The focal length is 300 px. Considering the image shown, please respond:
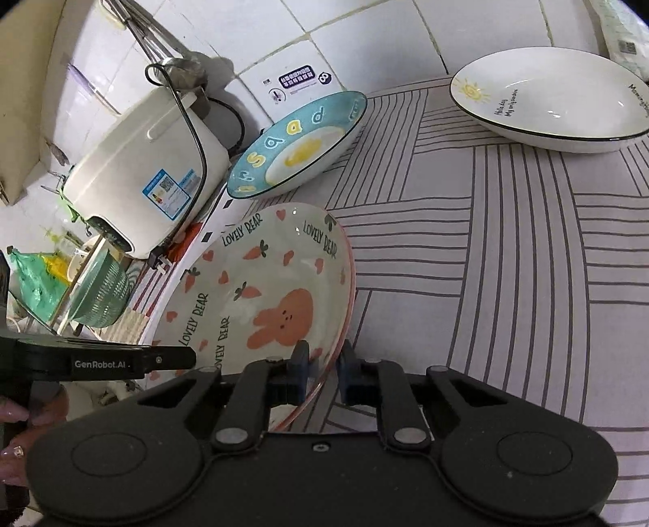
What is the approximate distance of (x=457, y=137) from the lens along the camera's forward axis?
0.227m

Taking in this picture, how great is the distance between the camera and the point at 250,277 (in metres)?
0.227

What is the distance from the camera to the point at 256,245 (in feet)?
0.753

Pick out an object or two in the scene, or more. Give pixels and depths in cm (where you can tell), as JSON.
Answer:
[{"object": "green mesh basket", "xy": [102, 296]}, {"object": "blue fried-egg plate", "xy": [296, 146], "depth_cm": 38.0}, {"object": "white bowl", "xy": [548, 93], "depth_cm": 18.8}, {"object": "white rice cooker", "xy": [146, 170], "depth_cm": 35.9}]

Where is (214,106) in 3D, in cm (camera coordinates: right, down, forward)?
(-19.5, -32.3, 47.2)

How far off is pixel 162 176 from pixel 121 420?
1.363ft

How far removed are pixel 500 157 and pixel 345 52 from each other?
0.924 feet

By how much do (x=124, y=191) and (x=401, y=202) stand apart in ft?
1.200

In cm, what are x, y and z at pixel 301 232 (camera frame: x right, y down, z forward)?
(-1.2, -3.2, 20.5)

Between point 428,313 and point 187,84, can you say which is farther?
point 187,84

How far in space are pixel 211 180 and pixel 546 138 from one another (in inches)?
17.85

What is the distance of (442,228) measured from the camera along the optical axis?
18.5 centimetres

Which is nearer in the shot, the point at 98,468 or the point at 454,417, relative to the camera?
the point at 98,468

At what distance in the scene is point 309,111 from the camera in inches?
15.44

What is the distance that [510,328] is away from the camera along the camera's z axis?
12.8 centimetres

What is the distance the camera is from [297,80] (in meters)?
0.395

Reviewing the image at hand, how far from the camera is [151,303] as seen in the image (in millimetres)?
383

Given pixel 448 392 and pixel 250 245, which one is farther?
pixel 250 245
